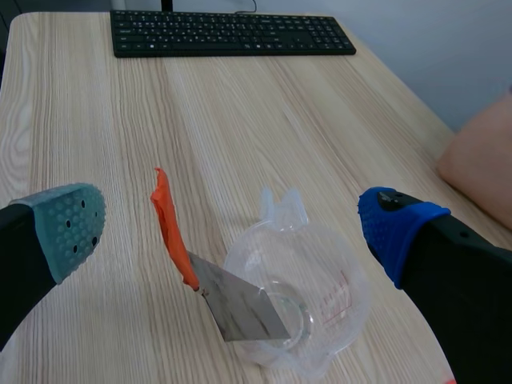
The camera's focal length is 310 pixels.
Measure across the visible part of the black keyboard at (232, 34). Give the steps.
True size ≈ 41.5 cm
Edge pixels: (112, 34), (345, 34)
Apparent size = 345 − 112 = 233 px
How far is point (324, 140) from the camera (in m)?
0.421
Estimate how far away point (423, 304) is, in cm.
8.5
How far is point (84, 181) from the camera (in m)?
0.321
